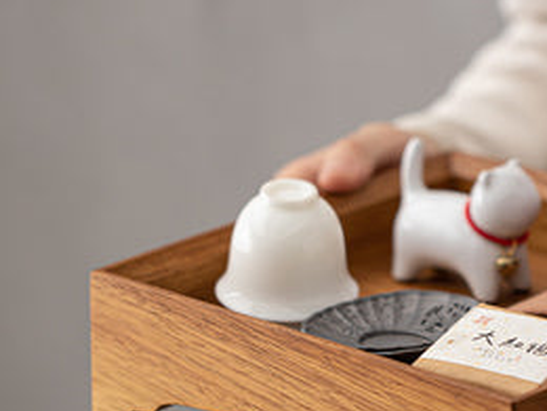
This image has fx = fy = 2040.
Verify: width of the white ceramic cup located at x=287, y=256 > 4cm? Return JSON.
Answer:
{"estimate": true}
How wide is the ceramic cat figurine from the gripper's point of view? Give it in centimeters. Return JSON.
Answer:
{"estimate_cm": 6.0}
